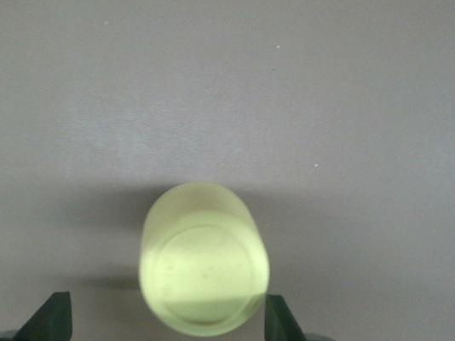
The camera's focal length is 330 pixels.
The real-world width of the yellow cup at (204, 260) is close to 6 centimeters.
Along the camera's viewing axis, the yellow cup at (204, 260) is 14 centimeters out.
